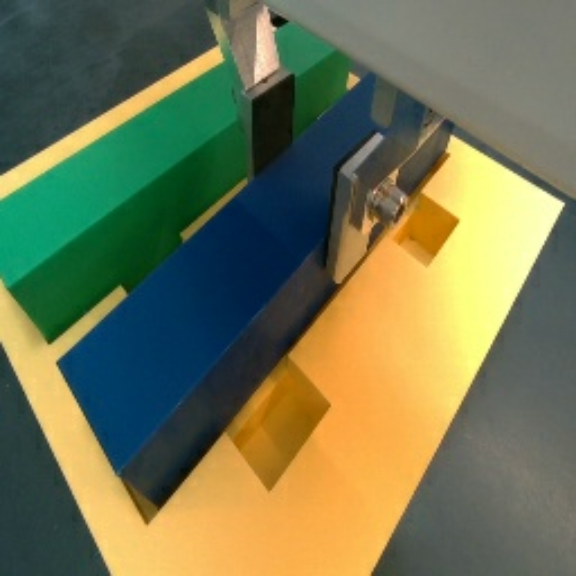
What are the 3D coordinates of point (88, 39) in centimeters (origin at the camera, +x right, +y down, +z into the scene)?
(-15.7, -15.4, 28.6)

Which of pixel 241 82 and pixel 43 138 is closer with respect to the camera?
pixel 241 82

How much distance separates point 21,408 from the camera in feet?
0.617

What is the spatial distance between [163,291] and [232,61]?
0.066 m

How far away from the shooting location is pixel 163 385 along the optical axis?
0.331ft

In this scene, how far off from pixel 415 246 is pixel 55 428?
0.603 feet

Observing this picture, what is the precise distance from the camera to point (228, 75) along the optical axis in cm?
18.7

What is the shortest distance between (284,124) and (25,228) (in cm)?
10.6

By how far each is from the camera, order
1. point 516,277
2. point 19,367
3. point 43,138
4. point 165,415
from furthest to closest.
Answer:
point 43,138 → point 516,277 → point 19,367 → point 165,415

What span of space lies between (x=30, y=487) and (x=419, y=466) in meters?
0.179

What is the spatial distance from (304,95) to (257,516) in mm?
163

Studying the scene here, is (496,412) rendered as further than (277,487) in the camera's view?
Yes

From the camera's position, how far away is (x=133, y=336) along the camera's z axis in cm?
10.8

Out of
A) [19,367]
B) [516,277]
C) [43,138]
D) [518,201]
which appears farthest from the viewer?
[43,138]

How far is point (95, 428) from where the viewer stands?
0.313 feet

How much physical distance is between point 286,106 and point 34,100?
239mm

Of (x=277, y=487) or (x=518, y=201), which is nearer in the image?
(x=277, y=487)

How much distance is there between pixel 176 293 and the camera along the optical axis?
0.379 feet

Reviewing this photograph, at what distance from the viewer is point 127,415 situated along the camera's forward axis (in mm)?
97

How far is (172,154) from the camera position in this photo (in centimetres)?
15.7

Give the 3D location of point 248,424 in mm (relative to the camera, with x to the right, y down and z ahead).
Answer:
(-13, 41, 143)

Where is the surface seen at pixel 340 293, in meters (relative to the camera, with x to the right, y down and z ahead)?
(0.026, 0.001, 0.156)

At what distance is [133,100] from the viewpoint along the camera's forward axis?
225 mm
